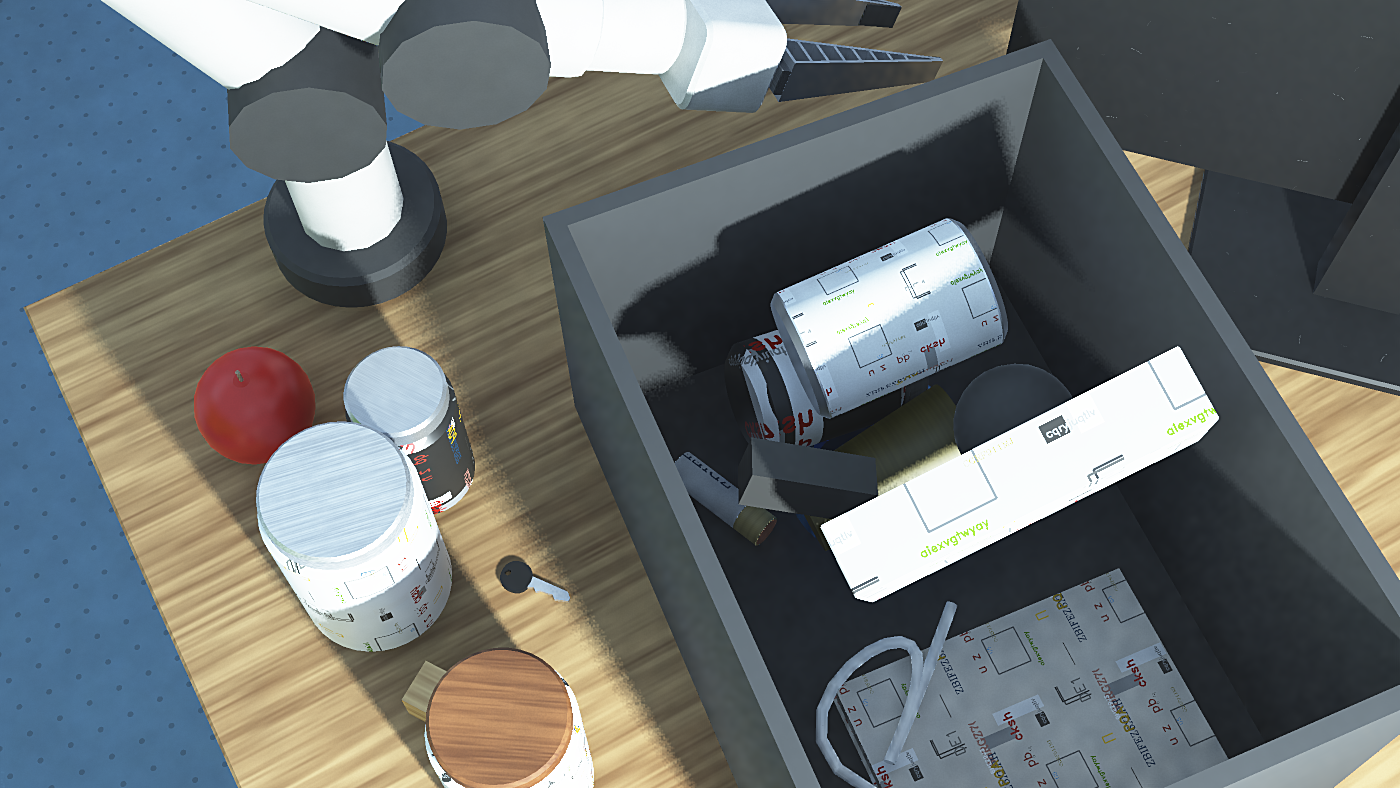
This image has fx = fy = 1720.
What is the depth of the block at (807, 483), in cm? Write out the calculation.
True size ~ 3.5 cm
Edges: (802, 514), (813, 448)
Size in pixels = sqrt((813 - 802)**2 + (514 - 448)**2) = 67 px
Depth = focal length * true size / size in pixels = 1720 * 3.5 / 67 = 89.9 cm
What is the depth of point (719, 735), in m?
0.98
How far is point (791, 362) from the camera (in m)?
0.96
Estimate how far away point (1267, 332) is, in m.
1.10
